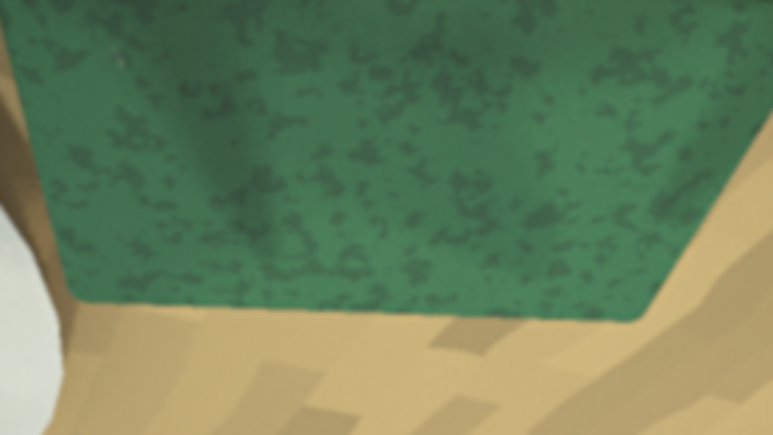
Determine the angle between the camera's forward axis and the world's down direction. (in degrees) 45°
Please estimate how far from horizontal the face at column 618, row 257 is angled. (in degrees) 0°
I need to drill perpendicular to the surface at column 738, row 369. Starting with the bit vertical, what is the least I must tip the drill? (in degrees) 0°
